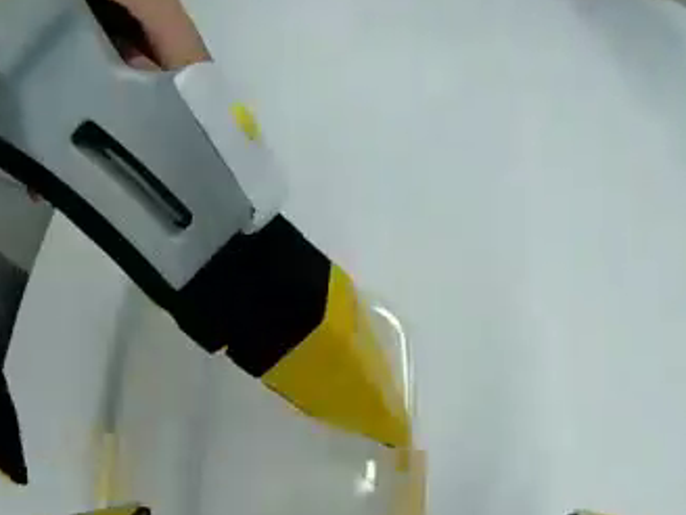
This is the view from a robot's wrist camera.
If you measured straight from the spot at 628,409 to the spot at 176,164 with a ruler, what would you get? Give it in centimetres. approx. 23.0 centimetres
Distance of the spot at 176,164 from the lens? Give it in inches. approx. 2.6 inches
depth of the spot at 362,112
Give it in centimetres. approx. 31.1 centimetres
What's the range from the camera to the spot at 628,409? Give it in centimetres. approx. 18.6 centimetres
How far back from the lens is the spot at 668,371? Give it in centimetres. approx. 19.2 centimetres
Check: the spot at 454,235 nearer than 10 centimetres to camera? no
